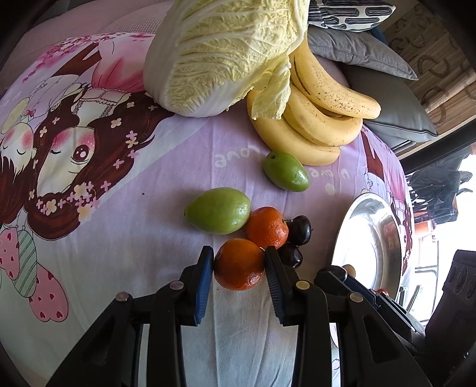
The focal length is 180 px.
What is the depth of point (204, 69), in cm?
10.3
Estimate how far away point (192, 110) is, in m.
0.156
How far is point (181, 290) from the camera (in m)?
0.077
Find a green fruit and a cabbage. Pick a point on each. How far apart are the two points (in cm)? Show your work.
Green fruit: at (220, 211), depth: about 14.0 cm
Cabbage: at (210, 51), depth: about 8.7 cm
Difference across the image: about 10.5 cm
Depth difference = 14.0 - 8.7 = 5.3 cm
Total distance = sqrt(difference across the image^2 + depth difference^2) = sqrt(10.5^2 + 5.3^2) = 11.8 cm
